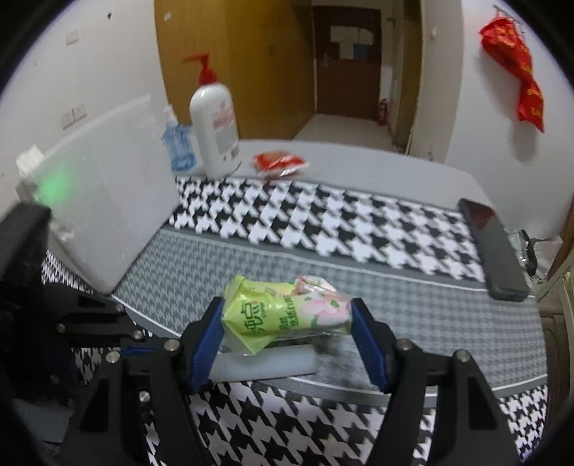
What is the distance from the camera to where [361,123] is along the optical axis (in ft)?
9.399

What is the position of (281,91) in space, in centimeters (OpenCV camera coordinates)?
(-6.3, -147.2, 175.9)

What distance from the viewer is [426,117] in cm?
116.2

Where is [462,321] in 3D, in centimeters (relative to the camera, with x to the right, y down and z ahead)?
(15.6, 6.9, 14.0)

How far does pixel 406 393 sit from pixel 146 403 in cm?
13.8

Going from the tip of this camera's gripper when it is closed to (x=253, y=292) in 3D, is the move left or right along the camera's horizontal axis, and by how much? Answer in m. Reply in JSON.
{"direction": "left", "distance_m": 0.018}

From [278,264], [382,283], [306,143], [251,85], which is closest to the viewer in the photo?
[382,283]

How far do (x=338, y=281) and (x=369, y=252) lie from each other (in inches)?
1.87

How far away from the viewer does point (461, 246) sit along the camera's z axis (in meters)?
0.198

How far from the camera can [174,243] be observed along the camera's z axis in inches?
9.04

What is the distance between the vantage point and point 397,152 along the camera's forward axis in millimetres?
2119

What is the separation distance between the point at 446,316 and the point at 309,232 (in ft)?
0.525

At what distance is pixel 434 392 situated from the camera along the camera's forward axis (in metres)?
0.106

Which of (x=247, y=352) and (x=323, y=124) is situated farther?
(x=323, y=124)

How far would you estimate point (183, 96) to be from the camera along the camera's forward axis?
3.819ft

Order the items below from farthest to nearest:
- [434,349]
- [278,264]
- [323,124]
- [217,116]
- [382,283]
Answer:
[323,124] → [217,116] → [278,264] → [382,283] → [434,349]

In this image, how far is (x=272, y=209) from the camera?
258 millimetres

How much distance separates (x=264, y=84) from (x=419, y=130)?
128.7 centimetres

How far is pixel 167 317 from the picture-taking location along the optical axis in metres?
0.166

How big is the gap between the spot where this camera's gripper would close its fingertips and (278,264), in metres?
0.075

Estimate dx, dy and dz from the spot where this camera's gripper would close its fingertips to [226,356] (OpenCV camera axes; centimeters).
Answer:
(-4.4, 4.2, 0.6)

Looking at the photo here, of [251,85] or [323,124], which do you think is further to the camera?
[323,124]

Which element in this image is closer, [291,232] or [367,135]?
[291,232]

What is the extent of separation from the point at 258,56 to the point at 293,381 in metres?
1.851

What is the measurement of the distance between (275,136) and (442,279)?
2052 mm

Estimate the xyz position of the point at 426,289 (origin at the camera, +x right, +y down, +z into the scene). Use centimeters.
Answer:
(12.6, 4.1, 16.9)

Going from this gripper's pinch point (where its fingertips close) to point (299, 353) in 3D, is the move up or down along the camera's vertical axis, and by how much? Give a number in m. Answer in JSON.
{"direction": "down", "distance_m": 0.036}
